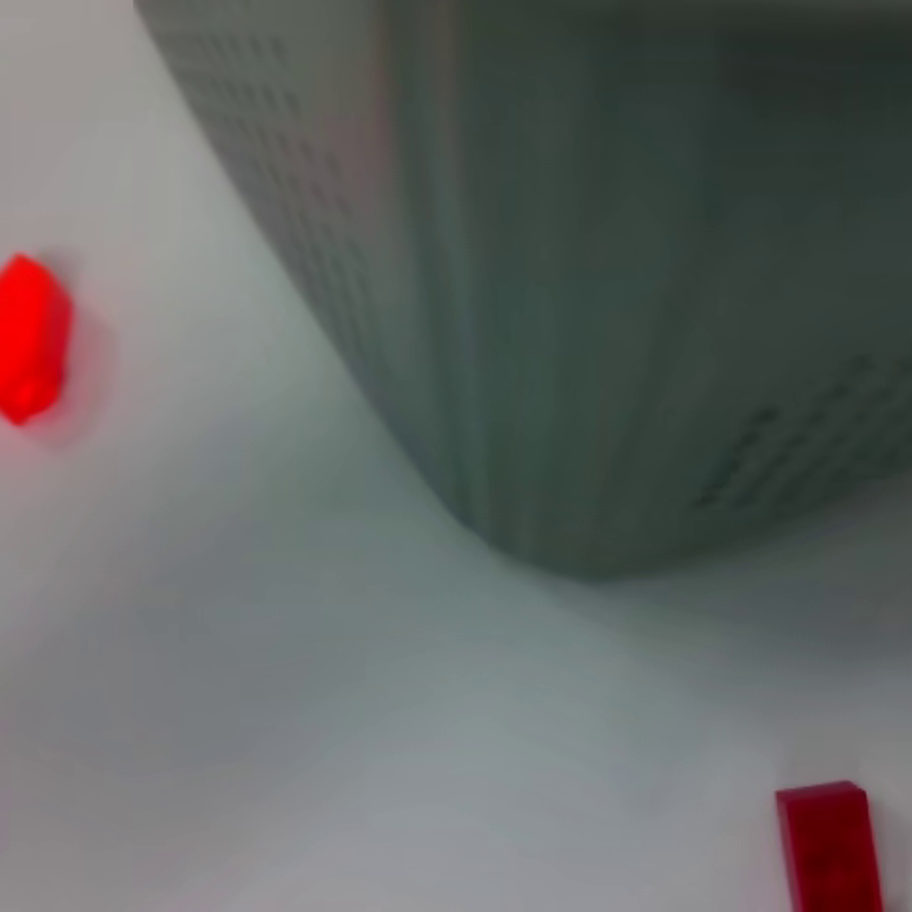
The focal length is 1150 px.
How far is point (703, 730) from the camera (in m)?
0.235
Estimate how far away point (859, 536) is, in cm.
24.9
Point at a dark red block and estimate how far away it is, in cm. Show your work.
Position in the image: (825, 844)
Edge pixels: (785, 857), (874, 844)
Size in pixels = √((874 − 785)² + (857 − 844)²) = 90 px
Physical size ≈ 1.7 cm
Depth = focal length × physical size ÷ size in pixels = 1150 × 1.7 ÷ 90 = 21.7 cm
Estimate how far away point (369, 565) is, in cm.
24.9
